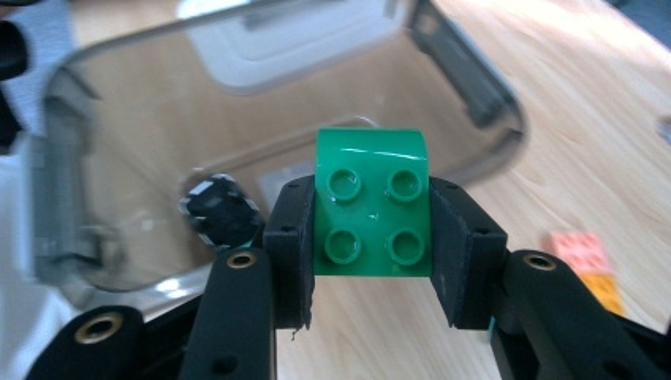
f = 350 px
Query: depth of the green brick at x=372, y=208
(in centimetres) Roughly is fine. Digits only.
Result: 10
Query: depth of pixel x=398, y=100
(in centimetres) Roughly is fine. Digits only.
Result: 35
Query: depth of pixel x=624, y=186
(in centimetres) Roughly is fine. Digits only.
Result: 31
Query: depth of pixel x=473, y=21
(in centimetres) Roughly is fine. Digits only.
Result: 41
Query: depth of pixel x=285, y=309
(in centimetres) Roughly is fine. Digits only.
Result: 8
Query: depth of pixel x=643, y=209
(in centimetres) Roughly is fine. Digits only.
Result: 30
